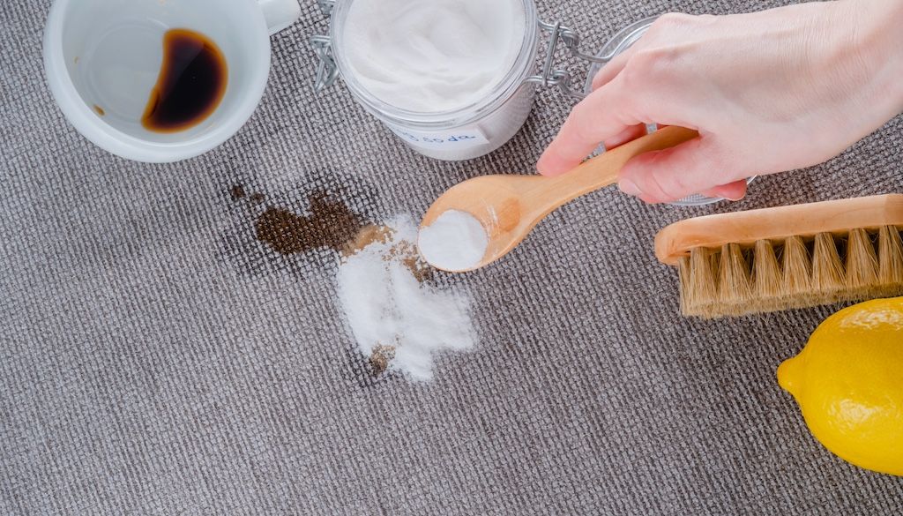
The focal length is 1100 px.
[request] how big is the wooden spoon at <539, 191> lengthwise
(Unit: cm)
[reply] 12.2 cm
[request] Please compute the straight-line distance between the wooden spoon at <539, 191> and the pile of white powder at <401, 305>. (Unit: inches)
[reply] 3.7 in
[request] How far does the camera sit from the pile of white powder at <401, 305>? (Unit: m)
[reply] 0.507 m
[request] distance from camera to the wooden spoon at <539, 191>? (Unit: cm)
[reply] 45.5 cm
